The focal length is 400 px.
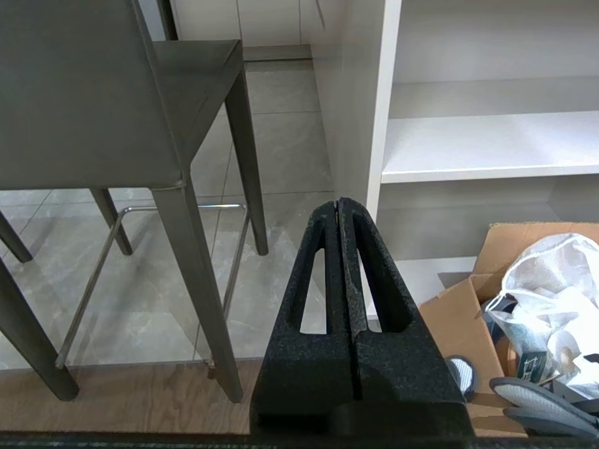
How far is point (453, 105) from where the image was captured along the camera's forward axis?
74.1cm

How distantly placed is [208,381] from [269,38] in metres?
1.863

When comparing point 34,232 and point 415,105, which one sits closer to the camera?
point 415,105

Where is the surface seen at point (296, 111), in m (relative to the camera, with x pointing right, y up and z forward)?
(-0.014, 0.484, 1.736)

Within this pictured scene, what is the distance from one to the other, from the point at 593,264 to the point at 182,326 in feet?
2.643

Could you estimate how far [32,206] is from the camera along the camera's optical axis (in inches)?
51.53

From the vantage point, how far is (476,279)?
730 mm

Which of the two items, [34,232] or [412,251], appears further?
[34,232]

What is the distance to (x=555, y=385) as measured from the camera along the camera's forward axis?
0.599 m

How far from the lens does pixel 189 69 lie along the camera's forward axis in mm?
613

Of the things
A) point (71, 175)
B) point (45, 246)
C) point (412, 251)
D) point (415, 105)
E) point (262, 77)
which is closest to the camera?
point (71, 175)

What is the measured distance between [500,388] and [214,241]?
2.751 feet

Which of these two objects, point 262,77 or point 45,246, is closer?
point 45,246

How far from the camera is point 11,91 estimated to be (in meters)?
0.387

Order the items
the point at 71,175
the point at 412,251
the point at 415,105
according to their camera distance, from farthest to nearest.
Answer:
the point at 412,251, the point at 415,105, the point at 71,175

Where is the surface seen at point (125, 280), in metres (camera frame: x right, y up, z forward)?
(-0.455, -0.146, 1.056)

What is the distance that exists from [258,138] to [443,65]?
2.976 feet

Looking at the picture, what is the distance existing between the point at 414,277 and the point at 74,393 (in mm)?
741

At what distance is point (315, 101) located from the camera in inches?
71.32

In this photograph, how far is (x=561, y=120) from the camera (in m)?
0.683

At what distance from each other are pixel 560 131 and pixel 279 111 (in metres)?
1.249

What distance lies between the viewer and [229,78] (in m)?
0.651

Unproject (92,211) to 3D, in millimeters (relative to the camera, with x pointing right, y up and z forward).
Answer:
(-654, 43, 1282)
